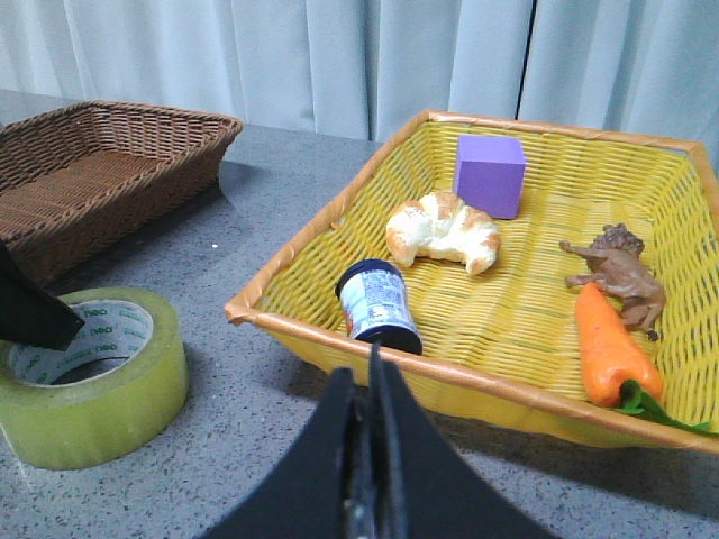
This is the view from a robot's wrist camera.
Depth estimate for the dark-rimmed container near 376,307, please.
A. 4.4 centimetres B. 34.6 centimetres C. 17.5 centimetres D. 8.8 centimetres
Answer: B
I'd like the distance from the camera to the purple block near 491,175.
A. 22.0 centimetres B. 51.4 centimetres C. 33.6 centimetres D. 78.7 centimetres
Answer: B
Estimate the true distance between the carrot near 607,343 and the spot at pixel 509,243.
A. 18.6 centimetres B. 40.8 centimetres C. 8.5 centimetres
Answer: A
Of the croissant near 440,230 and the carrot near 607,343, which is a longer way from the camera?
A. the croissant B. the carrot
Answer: A
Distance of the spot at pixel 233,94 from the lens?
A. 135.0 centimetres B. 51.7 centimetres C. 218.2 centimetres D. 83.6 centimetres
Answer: D
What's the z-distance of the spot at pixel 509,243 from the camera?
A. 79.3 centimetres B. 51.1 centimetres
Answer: B
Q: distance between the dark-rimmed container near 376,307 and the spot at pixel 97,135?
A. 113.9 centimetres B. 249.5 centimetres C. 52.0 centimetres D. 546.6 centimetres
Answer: C
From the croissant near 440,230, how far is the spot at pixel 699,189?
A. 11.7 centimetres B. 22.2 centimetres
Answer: B
